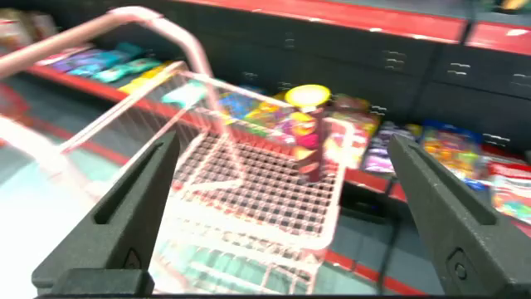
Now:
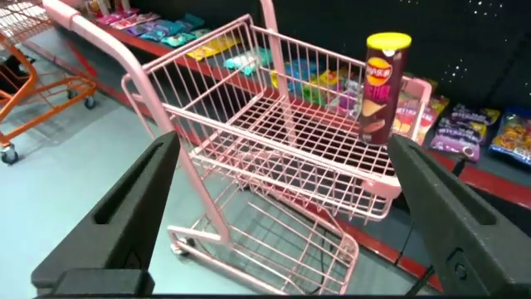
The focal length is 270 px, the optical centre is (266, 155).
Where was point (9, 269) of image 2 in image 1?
out of view
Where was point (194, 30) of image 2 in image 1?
[131, 60]
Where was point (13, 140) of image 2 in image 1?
out of view
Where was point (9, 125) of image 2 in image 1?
out of view
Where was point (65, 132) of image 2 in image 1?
out of view
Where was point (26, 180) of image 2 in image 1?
out of view
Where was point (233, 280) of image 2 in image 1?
out of view
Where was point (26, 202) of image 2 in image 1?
out of view
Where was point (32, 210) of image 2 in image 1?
out of view
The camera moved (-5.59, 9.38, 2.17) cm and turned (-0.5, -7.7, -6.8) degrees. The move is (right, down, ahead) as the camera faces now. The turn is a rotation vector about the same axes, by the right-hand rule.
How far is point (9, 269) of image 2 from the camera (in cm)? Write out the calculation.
Match in image 1: out of view, so can't triangulate
Depth by eye ≈ 112.1 cm
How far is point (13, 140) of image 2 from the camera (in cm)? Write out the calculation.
Match in image 1: out of view, so can't triangulate
Depth by eye ≈ 161.7 cm
